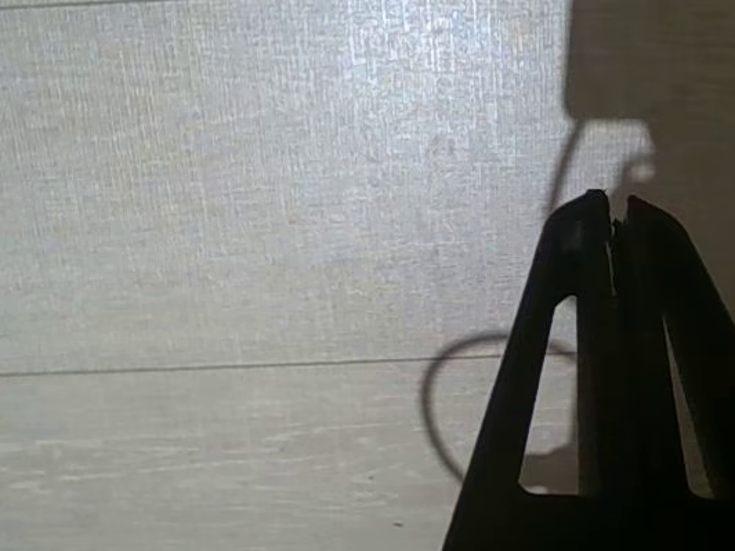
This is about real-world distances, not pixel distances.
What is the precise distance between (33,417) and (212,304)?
13.2cm

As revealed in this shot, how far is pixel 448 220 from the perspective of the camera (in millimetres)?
468

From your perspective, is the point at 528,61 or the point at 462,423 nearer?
the point at 528,61

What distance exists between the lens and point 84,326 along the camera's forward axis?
1.732 feet

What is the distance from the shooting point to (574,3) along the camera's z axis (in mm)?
421

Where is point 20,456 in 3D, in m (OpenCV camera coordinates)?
(-0.196, 0.104, 0.565)

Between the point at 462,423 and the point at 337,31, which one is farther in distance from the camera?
the point at 462,423

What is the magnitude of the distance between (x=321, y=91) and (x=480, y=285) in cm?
12.8

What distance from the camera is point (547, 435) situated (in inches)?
19.51

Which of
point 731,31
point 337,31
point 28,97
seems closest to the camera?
point 731,31

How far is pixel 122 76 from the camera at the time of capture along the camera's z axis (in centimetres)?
47.6

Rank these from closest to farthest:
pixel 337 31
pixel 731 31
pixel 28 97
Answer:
pixel 731 31 < pixel 337 31 < pixel 28 97

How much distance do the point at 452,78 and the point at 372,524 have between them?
0.26 m

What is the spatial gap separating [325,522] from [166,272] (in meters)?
0.17

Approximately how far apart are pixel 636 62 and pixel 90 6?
26.8 centimetres

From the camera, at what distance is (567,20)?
1.390 ft

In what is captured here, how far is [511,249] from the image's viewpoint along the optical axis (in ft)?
1.53

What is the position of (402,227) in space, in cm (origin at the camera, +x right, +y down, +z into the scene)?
(2.1, -2.6, 47.4)

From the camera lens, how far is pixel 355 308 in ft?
1.62

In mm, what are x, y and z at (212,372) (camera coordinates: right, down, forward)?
(-82, 53, 523)

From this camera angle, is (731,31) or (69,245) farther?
(69,245)

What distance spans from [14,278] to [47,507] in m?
0.14

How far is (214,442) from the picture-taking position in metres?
0.54
